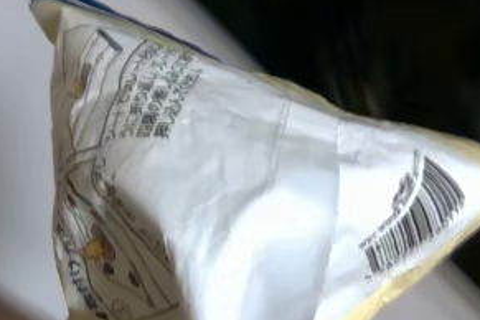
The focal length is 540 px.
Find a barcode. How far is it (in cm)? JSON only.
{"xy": [409, 230], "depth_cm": 10.2}
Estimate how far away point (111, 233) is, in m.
0.10
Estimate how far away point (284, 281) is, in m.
0.09
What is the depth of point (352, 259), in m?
0.10
